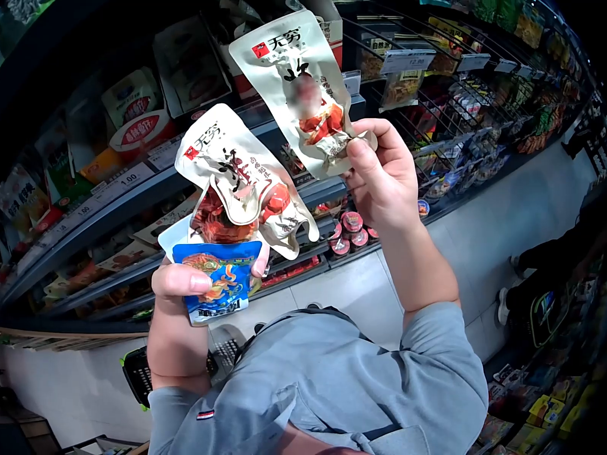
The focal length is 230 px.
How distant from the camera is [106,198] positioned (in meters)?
0.235

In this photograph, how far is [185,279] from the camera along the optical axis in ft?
0.507

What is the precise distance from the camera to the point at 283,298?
137.7 cm

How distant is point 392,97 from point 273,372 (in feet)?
2.163

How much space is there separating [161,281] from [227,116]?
155mm

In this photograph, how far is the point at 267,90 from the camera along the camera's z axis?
174 mm

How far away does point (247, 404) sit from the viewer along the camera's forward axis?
0.216 m

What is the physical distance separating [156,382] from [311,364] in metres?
0.244

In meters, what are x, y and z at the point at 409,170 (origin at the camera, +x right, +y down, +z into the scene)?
(0.107, -0.056, 0.211)

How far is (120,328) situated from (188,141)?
1.353 meters

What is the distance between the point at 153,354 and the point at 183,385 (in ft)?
0.204

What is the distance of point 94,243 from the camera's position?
1.187 ft

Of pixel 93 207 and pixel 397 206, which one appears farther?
pixel 93 207

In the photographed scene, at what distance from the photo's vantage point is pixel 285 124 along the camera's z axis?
0.609 ft

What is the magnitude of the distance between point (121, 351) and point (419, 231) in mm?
1801

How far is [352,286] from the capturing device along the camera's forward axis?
1.315m

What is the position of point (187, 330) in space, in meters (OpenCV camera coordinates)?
(-0.145, 0.132, 0.250)

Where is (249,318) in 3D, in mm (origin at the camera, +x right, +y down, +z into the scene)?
(-336, 585, 1389)

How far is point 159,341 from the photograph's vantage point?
24.0 centimetres
